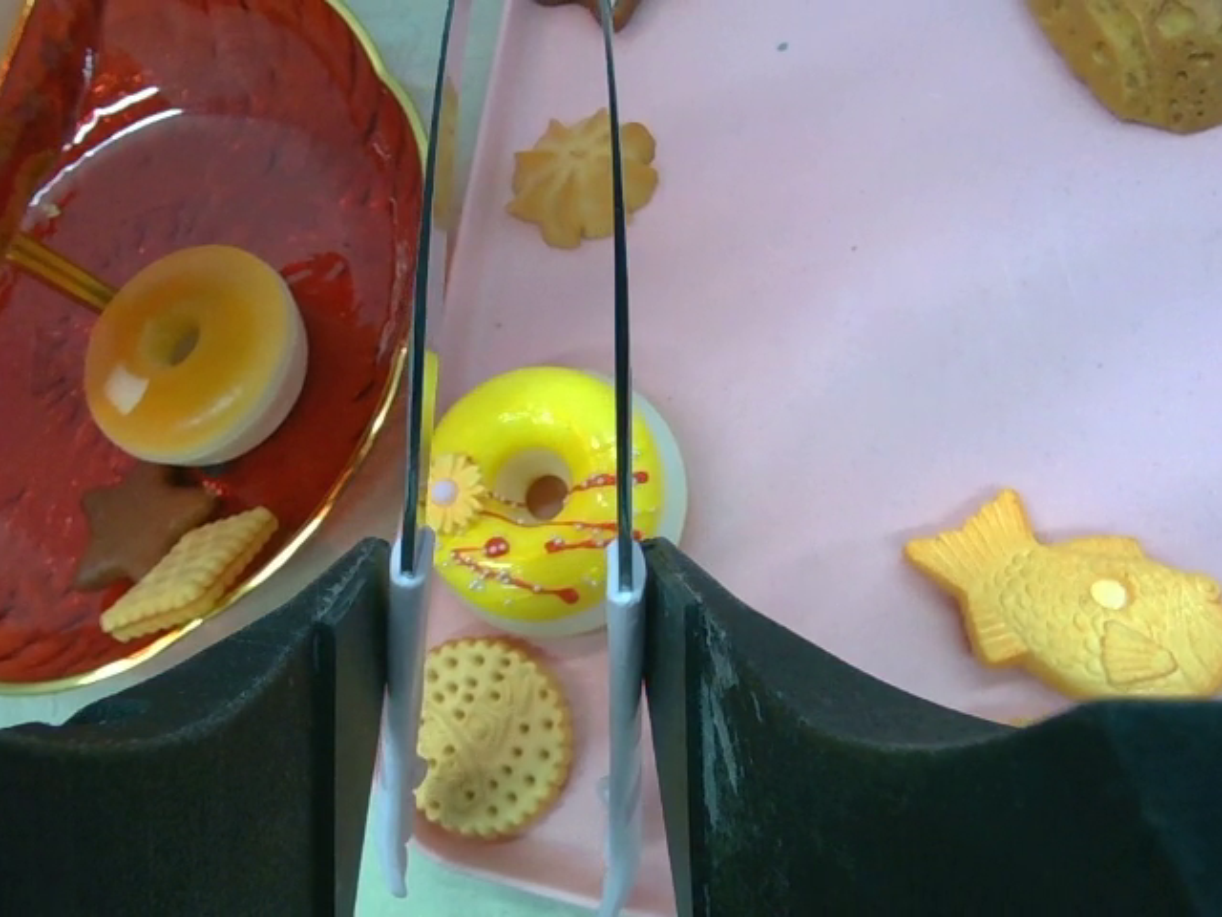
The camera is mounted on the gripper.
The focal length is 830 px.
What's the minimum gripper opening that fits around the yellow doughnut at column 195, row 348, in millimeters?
Around 65 mm
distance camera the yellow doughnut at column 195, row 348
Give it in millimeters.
Around 234 mm
